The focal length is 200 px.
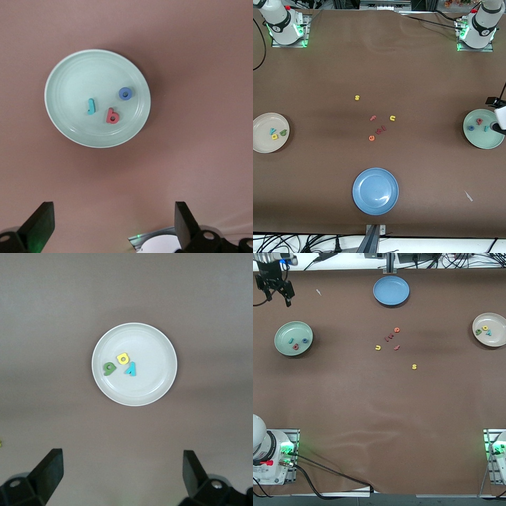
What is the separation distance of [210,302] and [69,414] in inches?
17.35

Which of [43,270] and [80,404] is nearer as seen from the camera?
[43,270]

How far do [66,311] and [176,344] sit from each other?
267 mm

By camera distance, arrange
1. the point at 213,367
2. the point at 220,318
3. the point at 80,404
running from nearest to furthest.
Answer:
the point at 220,318 < the point at 213,367 < the point at 80,404

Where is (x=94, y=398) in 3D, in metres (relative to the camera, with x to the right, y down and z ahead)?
(-0.083, 0.048, 0.530)

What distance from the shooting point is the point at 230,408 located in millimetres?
509

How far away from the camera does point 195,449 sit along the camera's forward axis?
0.55 meters

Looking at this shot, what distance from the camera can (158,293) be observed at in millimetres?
449

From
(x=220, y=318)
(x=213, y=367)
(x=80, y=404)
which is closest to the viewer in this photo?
(x=220, y=318)

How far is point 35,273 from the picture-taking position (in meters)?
0.46

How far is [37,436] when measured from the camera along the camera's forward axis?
1.881ft

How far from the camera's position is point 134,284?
44.8 cm

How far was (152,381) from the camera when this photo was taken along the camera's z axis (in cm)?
50.1

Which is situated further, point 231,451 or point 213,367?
point 231,451

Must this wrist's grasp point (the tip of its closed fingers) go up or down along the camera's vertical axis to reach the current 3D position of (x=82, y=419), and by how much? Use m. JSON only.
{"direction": "down", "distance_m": 0.046}

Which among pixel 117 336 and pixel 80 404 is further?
pixel 80 404

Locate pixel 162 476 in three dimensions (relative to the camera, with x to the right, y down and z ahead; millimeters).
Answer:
(105, 282, 583)

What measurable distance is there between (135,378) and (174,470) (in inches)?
11.62

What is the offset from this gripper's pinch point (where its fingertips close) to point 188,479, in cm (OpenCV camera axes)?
(4.1, 0.4, -3.5)

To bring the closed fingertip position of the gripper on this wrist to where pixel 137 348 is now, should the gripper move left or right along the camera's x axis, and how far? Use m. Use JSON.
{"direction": "right", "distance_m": 0.028}

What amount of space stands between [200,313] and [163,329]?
90mm

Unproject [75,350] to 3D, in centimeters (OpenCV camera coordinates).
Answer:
(-12.3, -6.9, 49.9)

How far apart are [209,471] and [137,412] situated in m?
0.27

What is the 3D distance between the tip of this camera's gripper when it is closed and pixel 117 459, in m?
0.45

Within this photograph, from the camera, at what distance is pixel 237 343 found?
18.29 inches

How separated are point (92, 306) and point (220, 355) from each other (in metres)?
0.32

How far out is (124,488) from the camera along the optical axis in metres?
0.60
